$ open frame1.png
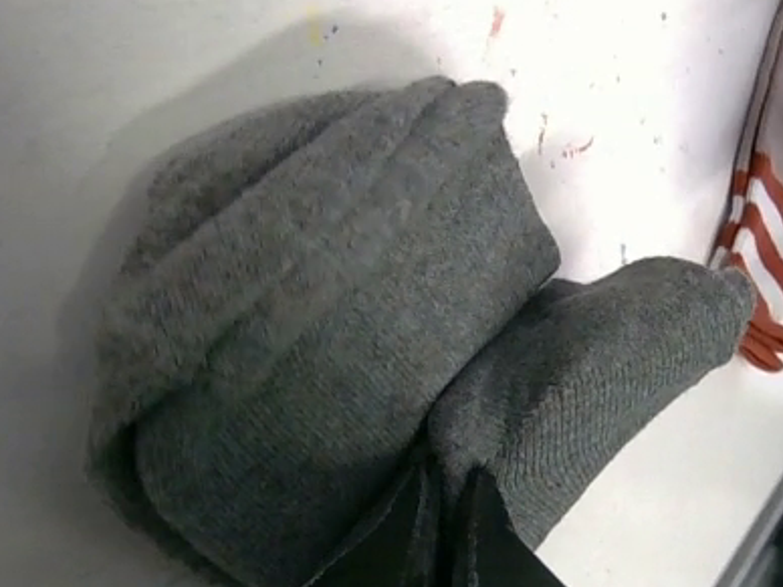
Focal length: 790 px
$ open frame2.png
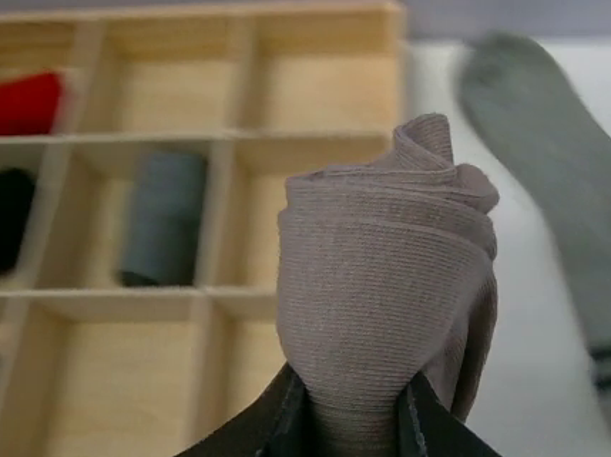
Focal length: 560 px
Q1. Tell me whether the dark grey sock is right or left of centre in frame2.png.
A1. left

